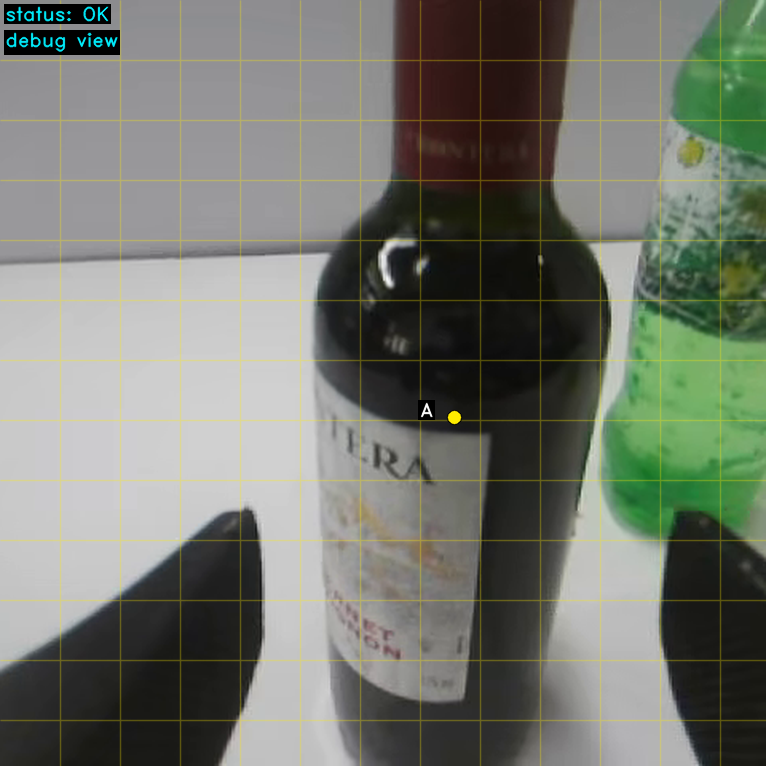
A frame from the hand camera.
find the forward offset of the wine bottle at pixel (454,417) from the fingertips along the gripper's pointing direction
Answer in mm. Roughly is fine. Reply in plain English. 26 millimetres in the pointing direction.
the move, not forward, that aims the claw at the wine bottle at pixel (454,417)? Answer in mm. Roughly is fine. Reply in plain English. The move is 2 millimetres to the left and 14 millimetres up.
